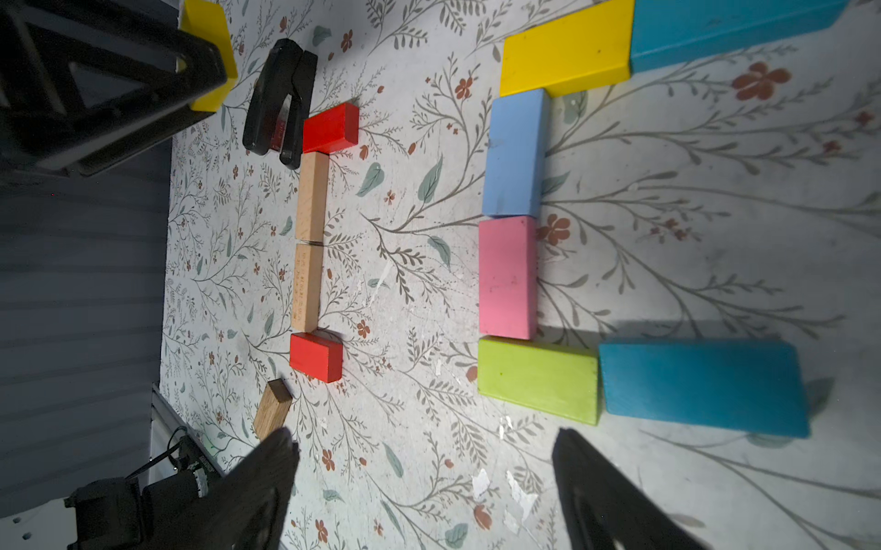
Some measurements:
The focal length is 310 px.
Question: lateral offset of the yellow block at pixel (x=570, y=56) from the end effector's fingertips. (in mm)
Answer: Right: 69 millimetres

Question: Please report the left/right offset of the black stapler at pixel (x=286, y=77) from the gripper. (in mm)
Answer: Left: 133 millimetres

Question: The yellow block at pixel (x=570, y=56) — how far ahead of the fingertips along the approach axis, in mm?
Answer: 116 millimetres

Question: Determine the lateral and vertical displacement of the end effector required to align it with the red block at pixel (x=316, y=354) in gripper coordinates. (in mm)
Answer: Left: 98 millimetres; down: 93 millimetres

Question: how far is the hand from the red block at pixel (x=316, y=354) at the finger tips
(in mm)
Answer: 199 millimetres

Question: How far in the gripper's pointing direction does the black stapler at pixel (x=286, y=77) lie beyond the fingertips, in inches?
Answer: 10.5 inches

